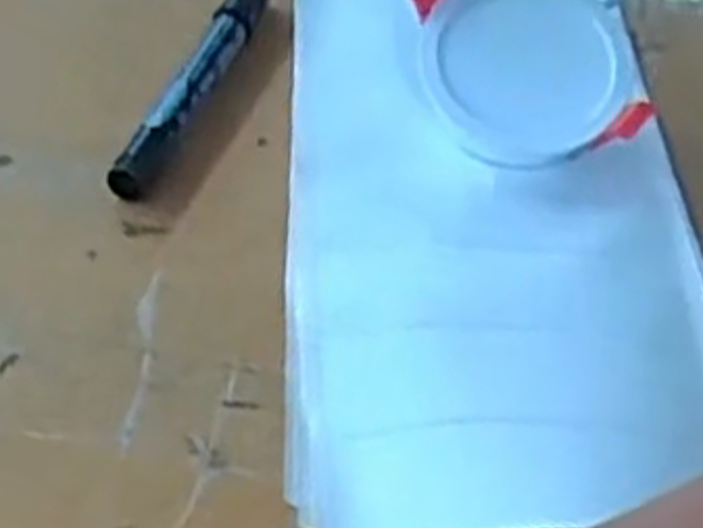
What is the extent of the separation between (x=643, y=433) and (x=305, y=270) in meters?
0.119

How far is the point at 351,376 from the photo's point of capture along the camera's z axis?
45.6 cm

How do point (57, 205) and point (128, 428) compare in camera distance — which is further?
point (57, 205)

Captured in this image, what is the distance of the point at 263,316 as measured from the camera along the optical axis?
49.3 cm

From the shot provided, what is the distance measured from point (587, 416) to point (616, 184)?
0.372 ft

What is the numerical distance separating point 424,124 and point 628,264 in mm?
89

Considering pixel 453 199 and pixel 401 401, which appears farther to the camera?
pixel 453 199

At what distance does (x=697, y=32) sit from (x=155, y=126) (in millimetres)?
233

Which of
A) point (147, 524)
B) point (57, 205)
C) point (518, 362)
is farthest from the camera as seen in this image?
point (57, 205)

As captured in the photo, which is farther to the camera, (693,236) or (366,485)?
(693,236)

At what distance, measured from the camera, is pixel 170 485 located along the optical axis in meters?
0.429

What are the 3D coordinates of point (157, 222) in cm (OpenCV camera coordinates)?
(-6.4, -1.4, 51.3)

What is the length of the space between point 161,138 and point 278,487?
0.499ft

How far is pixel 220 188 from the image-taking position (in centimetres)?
53.6

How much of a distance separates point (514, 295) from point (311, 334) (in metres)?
0.067

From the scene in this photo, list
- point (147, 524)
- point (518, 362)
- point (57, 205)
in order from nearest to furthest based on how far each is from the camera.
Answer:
point (147, 524), point (518, 362), point (57, 205)

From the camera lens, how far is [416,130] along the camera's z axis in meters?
0.549

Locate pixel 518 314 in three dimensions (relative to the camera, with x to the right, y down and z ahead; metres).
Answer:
(0.051, 0.016, 0.484)

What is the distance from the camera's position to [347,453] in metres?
0.437

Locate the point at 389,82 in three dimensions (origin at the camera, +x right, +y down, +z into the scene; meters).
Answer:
(0.013, -0.066, 0.571)

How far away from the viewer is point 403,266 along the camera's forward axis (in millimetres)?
495

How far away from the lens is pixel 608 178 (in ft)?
1.759

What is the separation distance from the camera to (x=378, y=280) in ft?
1.609
